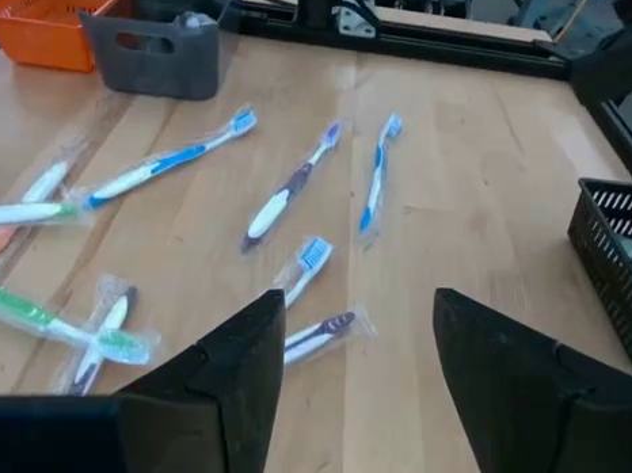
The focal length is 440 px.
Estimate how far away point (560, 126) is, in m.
0.522
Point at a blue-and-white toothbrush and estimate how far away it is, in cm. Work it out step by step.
Position in the image: (158, 166)
Edge pixels: (84, 206), (255, 115)
Span in the image = √((255 − 84)² + (206 − 115)²) = 194 px
Actual span ≈ 18.2 cm
Depth = focal length × actual span / span in the image = 440 × 18.2 / 194 = 41.3 cm
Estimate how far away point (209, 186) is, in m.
0.381
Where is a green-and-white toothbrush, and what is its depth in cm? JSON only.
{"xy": [125, 348], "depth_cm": 24.7}
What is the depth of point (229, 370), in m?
0.064
